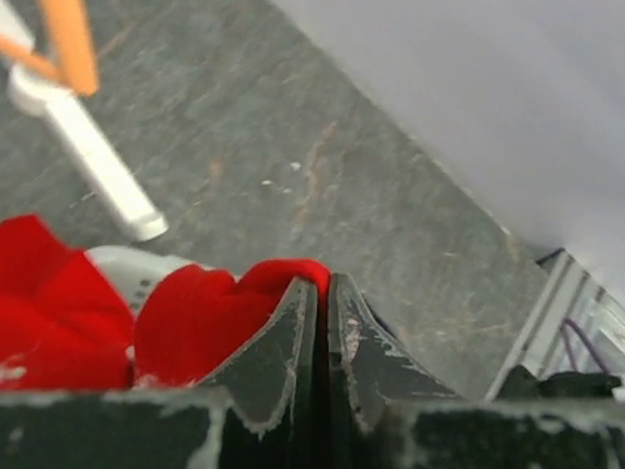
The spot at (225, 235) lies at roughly 57 centimeters from the camera.
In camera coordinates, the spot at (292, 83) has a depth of 71 centimeters.
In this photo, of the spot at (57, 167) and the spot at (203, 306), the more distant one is the spot at (57, 167).
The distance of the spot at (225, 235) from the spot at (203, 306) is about 39 centimeters.
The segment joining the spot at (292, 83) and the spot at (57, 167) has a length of 31 centimeters.
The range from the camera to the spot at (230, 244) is 56 centimeters.
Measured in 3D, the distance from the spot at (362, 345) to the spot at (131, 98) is 56 centimeters.
